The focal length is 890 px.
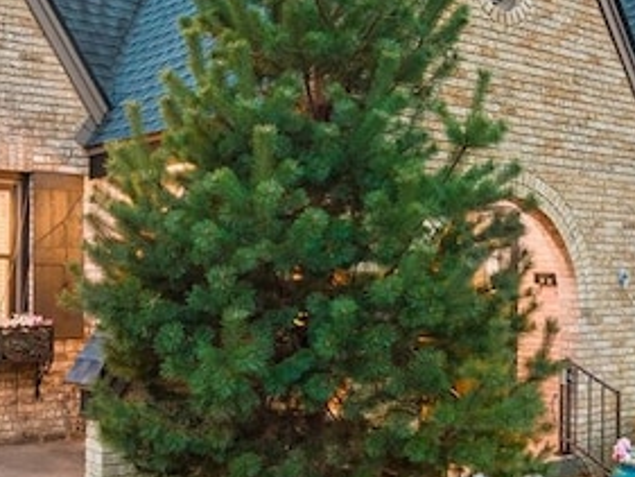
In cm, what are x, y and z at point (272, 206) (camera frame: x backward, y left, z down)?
(-400, 20, -14)

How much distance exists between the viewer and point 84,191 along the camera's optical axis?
8.37 meters

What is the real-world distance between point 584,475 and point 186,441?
486cm

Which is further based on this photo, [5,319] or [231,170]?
[5,319]

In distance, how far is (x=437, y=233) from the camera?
14.3 feet

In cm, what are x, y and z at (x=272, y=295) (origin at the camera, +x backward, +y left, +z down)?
(-447, 23, 28)

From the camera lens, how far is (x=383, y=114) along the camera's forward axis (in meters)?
4.19

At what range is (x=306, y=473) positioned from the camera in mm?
4353

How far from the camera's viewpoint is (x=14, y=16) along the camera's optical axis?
8.05 meters

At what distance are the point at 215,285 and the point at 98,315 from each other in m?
0.76

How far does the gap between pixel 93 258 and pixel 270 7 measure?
1.56 meters

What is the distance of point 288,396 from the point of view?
4.46 metres

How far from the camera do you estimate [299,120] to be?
14.1 ft

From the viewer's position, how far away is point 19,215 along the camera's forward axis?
8.19m

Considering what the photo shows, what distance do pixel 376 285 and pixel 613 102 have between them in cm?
545

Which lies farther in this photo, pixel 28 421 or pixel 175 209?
pixel 28 421

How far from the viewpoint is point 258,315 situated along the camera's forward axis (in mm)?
4363

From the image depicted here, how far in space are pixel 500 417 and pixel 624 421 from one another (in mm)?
4941

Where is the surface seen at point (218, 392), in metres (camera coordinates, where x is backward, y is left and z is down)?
(-4.04, 0.45, 0.70)

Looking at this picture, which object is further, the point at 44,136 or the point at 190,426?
the point at 44,136

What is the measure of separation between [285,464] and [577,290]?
4673mm
